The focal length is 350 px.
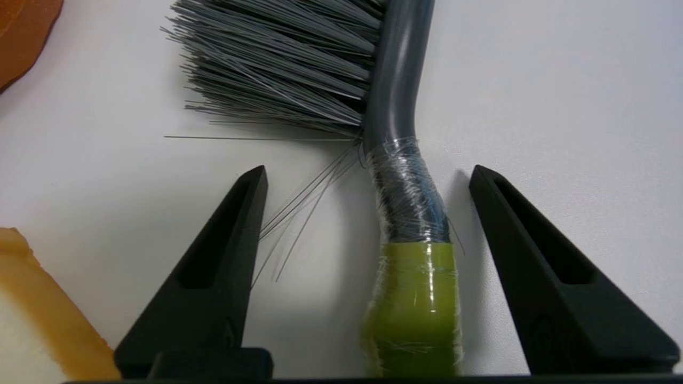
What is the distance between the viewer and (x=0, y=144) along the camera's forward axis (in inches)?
4.90

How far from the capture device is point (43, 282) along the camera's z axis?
0.108 m

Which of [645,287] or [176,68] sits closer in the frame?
[645,287]

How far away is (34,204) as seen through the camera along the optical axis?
120 millimetres

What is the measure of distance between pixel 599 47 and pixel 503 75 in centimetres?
3.8

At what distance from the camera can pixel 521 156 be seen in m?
0.119

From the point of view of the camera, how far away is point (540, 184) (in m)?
0.117

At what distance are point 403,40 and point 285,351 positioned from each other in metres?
0.103

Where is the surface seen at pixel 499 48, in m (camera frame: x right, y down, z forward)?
(0.057, -0.055, 0.127)

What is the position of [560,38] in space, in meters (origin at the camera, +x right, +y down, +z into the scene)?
(0.080, -0.059, 0.127)

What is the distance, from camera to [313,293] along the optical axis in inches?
4.45

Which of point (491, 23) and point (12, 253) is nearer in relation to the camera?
point (12, 253)

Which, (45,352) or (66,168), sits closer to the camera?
(45,352)

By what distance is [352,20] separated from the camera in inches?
4.33

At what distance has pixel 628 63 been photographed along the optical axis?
12.5 cm

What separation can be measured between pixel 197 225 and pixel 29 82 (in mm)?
88

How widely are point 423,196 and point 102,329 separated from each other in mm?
111

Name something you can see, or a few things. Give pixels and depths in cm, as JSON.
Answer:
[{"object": "tan crust", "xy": [38, 314], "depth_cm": 9.7}]
